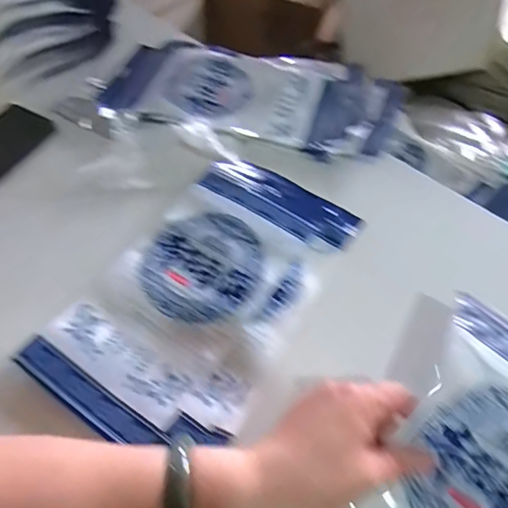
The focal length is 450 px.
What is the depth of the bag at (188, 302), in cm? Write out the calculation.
Opposite edges: (303, 187), (98, 432)
Actual size ≈ 31.7 cm
Size in the image = √((303 - 98)² + (432 - 187)²) = 319 px
Depth = focal length · actual size / size in the image = 450 · 31.7 / 319 = 44.7 cm
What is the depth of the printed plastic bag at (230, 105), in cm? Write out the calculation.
Opposite edges: (111, 80), (396, 117)
Actual size ≈ 39.7 cm
Size in the image = √((396 - 111)² + (117 - 80)²) = 287 px
Depth = focal length · actual size / size in the image = 450 · 39.7 / 287 = 62.2 cm
